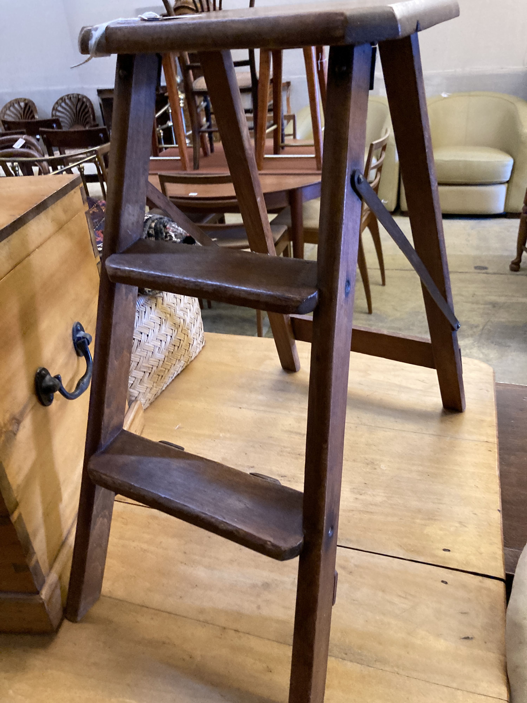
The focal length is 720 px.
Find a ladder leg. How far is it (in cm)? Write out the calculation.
Location: (112, 316)
Edges: (79, 619), (142, 54)
Apparent size = sqrt((142 - 79)**2 + (619 - 54)**2) = 569 px
Actual size ~ 80.4 cm
Distance = focal length * actual size / apparent size = 720 * 80.4 / 569 = 101.7 cm
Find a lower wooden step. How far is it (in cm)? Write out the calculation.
Location: (204, 493)
Edges: (98, 453), (303, 531)
Apparent size = sqrt((303 - 98)**2 + (531 - 453)**2) = 219 px
Actual size ~ 29.3 cm
Distance = focal length * actual size / apparent size = 720 * 29.3 / 219 = 96.3 cm
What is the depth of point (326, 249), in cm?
86.8
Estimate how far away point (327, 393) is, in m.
0.886
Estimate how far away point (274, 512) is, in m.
0.940
